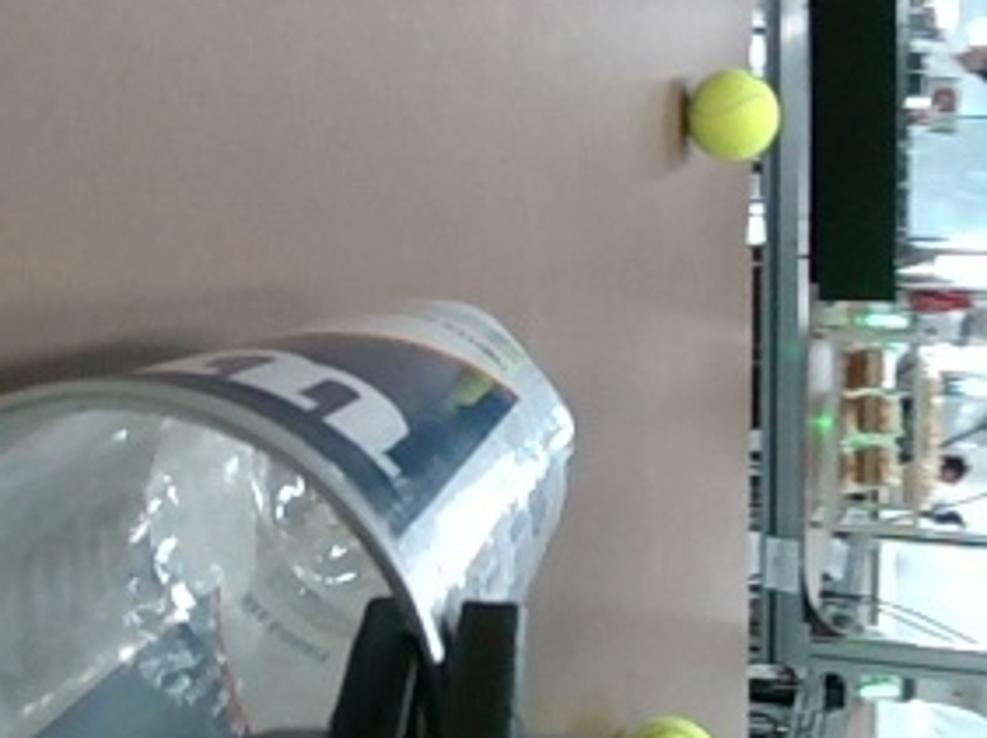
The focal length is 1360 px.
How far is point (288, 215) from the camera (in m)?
0.385
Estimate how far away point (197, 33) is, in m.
0.337
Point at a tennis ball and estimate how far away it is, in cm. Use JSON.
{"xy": [729, 113], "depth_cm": 98.3}
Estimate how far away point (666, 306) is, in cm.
94.0
